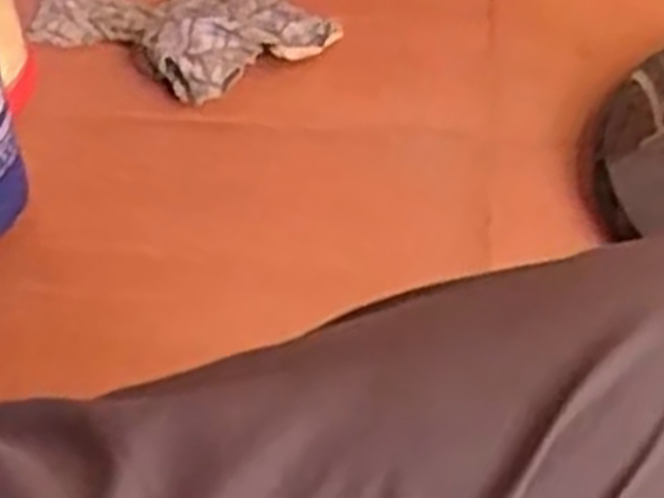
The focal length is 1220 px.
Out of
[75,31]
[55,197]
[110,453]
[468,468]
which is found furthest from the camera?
[75,31]

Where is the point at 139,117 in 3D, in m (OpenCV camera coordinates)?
(-0.168, -0.115, 1.052)

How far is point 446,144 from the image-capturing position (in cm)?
104.3

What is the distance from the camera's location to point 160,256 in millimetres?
1002

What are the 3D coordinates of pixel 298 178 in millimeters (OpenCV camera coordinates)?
(-28, -60, 1029)

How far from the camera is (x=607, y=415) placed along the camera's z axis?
0.316 meters

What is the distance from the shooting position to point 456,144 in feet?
3.418

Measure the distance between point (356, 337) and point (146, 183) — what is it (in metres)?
0.683

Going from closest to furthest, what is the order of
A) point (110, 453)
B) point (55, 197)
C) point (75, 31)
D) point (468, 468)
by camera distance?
point (468, 468) → point (110, 453) → point (55, 197) → point (75, 31)

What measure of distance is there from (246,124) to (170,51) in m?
0.093

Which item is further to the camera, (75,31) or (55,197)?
(75,31)

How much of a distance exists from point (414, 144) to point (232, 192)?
16.0cm

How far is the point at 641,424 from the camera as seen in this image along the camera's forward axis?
0.318 metres

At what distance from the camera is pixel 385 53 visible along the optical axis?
43.63 inches

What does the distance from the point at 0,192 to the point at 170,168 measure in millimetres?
157

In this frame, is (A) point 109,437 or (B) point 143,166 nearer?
(A) point 109,437

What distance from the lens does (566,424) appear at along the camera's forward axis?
0.315 meters

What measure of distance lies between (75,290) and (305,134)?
0.779ft

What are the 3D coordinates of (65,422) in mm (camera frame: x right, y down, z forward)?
(-79, 51, 361)

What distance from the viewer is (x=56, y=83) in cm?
107.9

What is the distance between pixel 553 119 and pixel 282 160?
0.762ft

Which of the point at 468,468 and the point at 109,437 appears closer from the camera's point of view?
the point at 468,468

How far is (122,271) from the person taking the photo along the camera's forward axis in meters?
0.994
